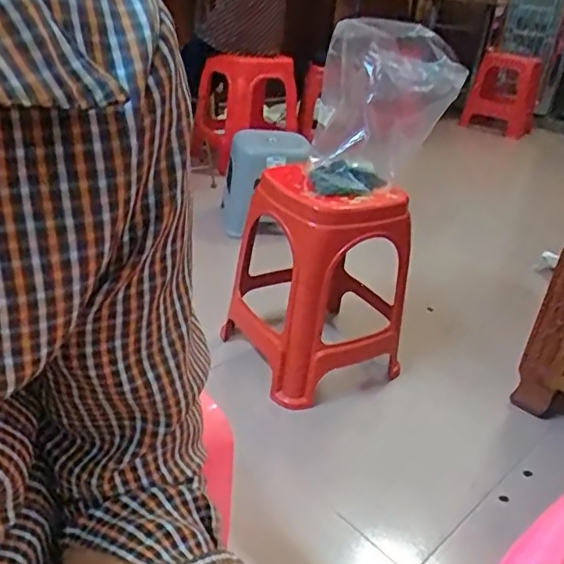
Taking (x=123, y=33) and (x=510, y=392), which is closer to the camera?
(x=123, y=33)

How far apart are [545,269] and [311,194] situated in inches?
32.38

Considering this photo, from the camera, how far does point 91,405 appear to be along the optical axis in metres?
0.295

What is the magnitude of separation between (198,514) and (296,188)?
863mm

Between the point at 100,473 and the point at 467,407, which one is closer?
the point at 100,473

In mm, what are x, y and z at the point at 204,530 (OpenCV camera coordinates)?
(-44, 140, 331)

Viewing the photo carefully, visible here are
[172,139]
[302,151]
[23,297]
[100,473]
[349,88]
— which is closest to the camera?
[23,297]

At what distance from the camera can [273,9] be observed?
2100 millimetres

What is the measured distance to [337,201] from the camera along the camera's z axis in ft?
3.527

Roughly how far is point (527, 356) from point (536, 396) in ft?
0.266

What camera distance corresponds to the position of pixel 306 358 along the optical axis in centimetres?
113.0

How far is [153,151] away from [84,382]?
0.116 m

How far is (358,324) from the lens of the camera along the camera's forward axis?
1421 millimetres

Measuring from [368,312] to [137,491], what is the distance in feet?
3.579

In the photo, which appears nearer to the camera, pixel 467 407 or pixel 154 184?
pixel 154 184

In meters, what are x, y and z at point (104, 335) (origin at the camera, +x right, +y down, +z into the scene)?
(-0.081, 0.025, 0.269)

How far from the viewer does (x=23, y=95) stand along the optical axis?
18.0cm

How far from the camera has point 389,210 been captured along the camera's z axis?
1101 millimetres

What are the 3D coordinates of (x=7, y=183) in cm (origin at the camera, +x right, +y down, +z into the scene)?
(-9.6, -3.4, 20.4)

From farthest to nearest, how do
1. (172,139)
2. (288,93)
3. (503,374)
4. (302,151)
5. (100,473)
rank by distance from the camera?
(288,93) → (302,151) → (503,374) → (100,473) → (172,139)

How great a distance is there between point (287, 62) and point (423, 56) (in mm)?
1392

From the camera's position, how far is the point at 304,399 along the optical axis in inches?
46.32

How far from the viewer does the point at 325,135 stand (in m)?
1.212
